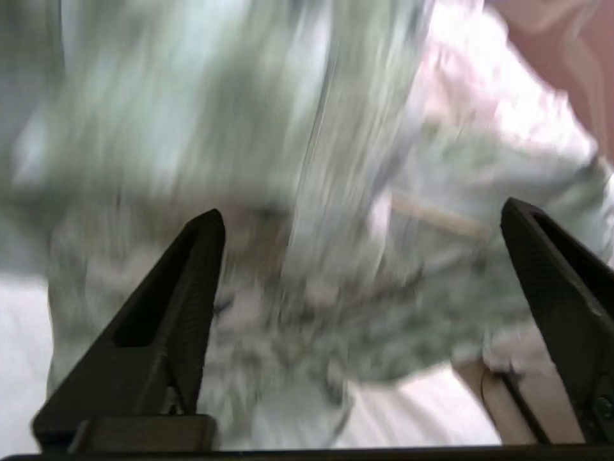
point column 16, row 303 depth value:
53.4 cm
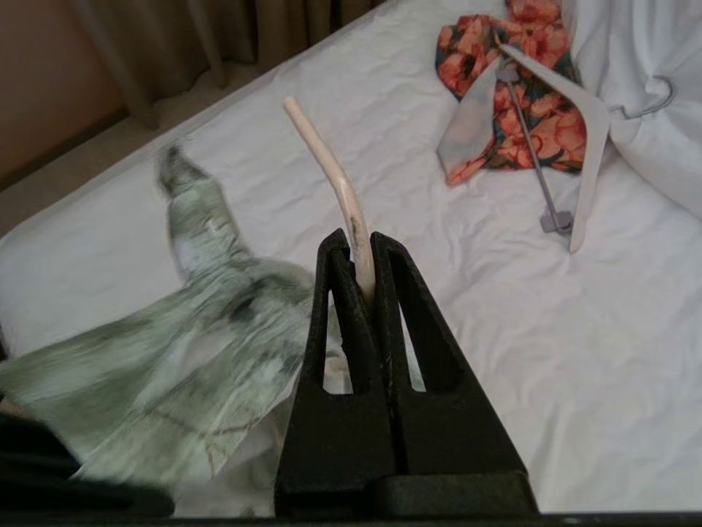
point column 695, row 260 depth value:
79.7 cm
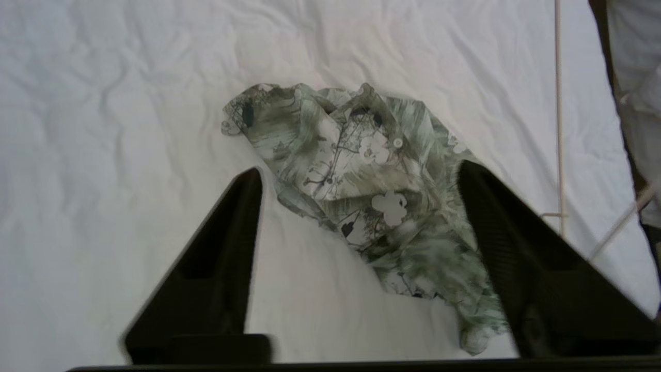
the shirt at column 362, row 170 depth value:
45.6 cm
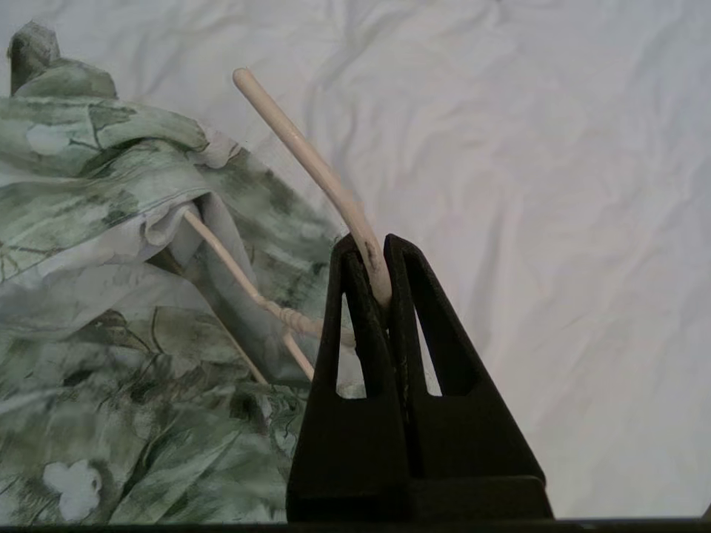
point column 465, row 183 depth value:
48.9 cm
